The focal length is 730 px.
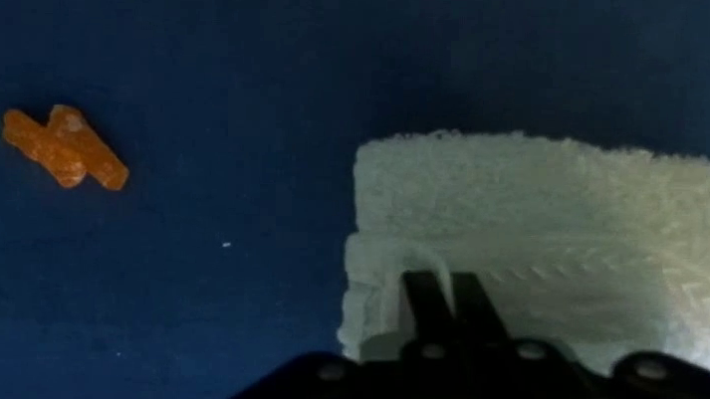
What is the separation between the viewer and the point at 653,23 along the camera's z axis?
0.661 feet

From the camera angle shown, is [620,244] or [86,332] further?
[86,332]

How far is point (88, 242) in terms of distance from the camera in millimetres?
244

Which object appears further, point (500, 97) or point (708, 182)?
point (500, 97)

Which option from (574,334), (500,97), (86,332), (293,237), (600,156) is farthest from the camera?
(86,332)

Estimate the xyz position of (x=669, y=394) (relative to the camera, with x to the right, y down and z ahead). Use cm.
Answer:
(4.9, 3.1, 11.7)

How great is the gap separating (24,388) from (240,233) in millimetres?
115

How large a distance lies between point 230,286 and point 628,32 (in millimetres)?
144

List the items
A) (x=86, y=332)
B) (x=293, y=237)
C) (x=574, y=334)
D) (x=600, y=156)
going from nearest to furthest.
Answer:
(x=574, y=334), (x=600, y=156), (x=293, y=237), (x=86, y=332)

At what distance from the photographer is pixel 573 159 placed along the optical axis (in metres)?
0.190

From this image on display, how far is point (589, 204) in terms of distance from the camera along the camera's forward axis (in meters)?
0.182

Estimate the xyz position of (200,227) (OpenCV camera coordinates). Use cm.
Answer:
(-5.1, 0.9, 23.8)

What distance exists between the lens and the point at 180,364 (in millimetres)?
260

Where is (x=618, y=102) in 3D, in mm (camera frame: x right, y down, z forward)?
(73, -27, 210)

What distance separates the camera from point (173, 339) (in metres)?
0.256

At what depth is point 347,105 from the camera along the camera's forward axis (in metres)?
0.218

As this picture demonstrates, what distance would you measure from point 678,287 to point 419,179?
6.7 cm

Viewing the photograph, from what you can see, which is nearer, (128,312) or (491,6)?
(491,6)

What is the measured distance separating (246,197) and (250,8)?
0.059 m

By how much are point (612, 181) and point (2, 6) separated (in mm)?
180

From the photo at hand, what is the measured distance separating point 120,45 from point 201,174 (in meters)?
0.046

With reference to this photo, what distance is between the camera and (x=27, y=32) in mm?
218

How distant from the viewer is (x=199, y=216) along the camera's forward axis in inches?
9.29
